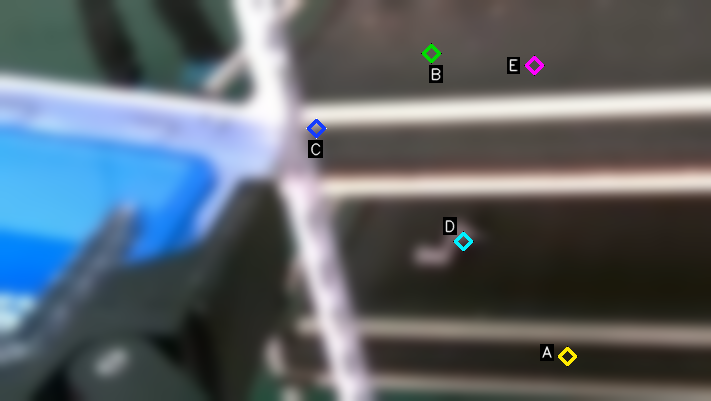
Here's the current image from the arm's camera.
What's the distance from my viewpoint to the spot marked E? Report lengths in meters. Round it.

1.3

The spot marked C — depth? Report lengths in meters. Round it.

1.3

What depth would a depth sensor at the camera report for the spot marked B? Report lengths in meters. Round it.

1.4

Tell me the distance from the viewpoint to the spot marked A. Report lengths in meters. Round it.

1.3

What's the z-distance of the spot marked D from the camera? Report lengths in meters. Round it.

1.5

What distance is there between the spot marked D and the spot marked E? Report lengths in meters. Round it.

0.4

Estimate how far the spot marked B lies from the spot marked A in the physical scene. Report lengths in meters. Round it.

0.5

